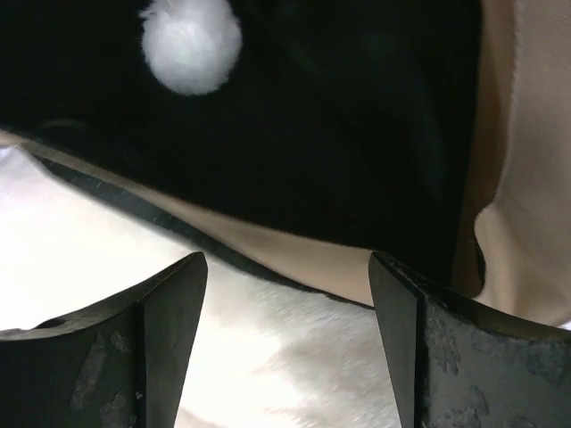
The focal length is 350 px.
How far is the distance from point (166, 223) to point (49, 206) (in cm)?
6.5

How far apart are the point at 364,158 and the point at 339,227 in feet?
0.11

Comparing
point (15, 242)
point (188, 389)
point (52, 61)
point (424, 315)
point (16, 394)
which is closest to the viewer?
point (16, 394)

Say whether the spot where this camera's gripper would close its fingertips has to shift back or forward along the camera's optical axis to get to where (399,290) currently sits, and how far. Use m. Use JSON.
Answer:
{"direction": "back", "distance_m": 0.038}

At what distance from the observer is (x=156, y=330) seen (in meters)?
0.10

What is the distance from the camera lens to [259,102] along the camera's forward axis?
16.5 cm

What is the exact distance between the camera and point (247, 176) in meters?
0.17

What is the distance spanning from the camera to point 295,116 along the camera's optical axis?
16.5cm

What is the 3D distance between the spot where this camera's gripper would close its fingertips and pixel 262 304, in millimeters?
47

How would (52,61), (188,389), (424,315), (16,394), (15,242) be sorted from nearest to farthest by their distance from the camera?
1. (16,394)
2. (424,315)
3. (52,61)
4. (15,242)
5. (188,389)

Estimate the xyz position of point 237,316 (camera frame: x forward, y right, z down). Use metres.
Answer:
(0.187, -0.028, 0.053)

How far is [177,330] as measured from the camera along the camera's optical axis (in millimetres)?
115

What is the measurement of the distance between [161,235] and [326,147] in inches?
3.69

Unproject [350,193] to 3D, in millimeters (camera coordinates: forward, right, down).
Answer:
(164, 29, -11)

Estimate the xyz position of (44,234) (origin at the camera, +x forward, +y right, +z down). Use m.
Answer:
(0.186, -0.132, 0.009)

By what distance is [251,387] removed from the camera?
196 millimetres

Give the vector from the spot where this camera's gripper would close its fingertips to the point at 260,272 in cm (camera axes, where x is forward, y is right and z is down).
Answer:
(3.4, -1.3, 0.9)

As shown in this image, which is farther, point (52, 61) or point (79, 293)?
point (79, 293)

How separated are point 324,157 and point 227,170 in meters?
0.05

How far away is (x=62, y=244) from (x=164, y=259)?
0.06m

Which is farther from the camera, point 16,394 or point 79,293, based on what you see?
point 79,293

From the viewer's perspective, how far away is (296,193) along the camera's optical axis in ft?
0.55

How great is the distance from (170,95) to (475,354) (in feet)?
0.53

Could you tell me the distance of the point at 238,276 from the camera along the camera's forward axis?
0.597 ft

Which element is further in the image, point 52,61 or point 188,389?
point 188,389

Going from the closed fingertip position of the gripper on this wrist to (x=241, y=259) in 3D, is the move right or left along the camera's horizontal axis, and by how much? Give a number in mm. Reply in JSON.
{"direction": "left", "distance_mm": 23}

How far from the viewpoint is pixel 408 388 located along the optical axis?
0.10 meters
